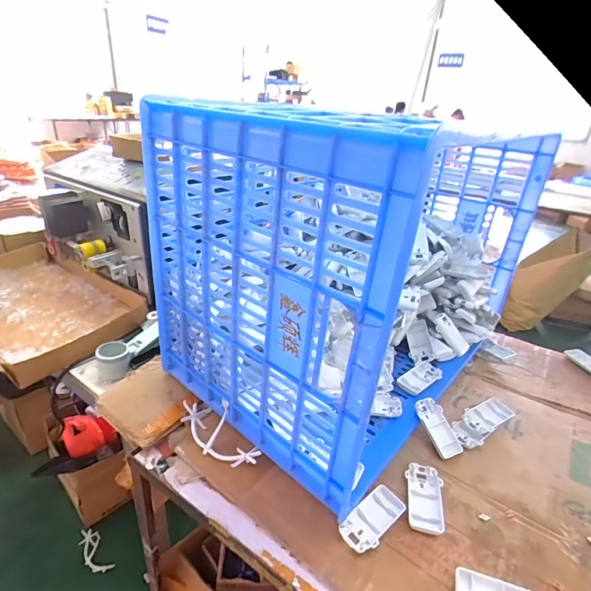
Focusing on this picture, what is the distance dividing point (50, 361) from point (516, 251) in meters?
0.954

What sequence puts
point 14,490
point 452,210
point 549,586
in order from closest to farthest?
point 549,586
point 452,210
point 14,490

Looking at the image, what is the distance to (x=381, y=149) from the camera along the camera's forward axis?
0.316 metres

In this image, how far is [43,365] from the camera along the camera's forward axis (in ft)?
2.320

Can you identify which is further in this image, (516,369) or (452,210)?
(452,210)

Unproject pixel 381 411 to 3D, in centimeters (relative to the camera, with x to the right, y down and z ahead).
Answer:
(14.3, 19.2, 62.8)

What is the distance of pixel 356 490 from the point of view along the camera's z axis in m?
0.510

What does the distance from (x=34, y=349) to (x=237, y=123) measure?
0.650 meters

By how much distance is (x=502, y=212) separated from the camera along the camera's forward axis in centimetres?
80.5

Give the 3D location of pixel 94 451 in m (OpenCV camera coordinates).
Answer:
(-0.551, 0.428, 1.039)

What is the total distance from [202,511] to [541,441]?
549 millimetres

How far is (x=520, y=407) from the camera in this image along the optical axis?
2.276ft

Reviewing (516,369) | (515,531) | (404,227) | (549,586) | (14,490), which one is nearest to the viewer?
(404,227)

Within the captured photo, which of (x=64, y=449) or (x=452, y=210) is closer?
(x=452, y=210)

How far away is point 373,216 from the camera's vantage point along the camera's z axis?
33.3 cm

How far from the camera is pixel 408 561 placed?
0.468 metres

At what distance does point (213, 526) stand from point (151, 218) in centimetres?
43.6

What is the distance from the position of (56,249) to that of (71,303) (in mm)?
133

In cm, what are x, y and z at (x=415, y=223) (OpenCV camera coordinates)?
(9.8, -5.9, 31.2)

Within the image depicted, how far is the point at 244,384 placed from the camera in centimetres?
55.0

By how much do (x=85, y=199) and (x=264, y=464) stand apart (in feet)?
2.296

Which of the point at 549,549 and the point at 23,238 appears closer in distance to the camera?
the point at 549,549

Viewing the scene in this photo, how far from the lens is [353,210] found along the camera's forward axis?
34.9 cm
